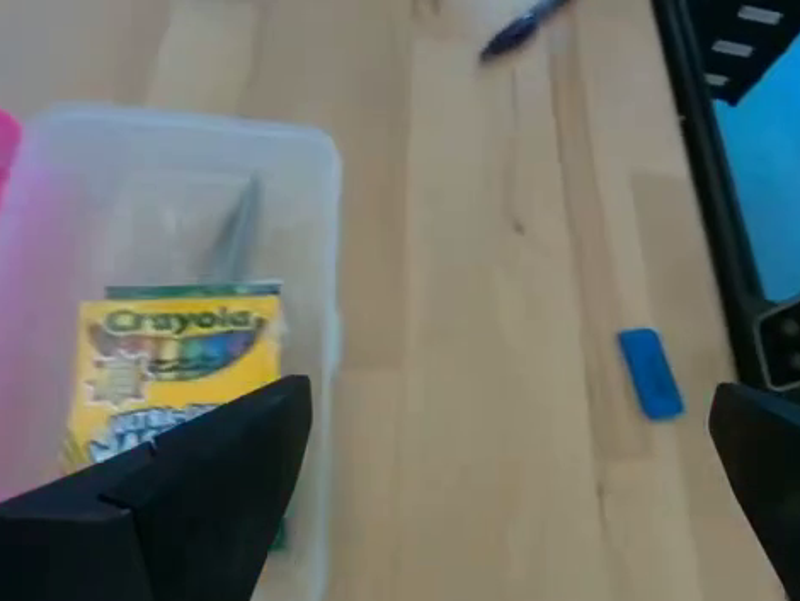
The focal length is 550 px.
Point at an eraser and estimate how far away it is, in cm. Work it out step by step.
Position in the image: (640, 343)
Edge pixels: (636, 329), (666, 419)
Span in the image = √((666 - 636)² + (419 - 329)²) = 95 px
Actual span ≈ 5.0 cm
Distance from the camera = focal length × actual span / span in the image = 550 × 5.0 / 95 = 28.9 cm
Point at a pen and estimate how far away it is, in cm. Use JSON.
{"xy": [520, 31], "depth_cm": 37.6}
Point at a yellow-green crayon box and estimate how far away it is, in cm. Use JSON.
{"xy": [176, 354], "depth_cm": 20.5}
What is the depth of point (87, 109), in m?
0.247
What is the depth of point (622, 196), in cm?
34.3
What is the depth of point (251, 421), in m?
0.084
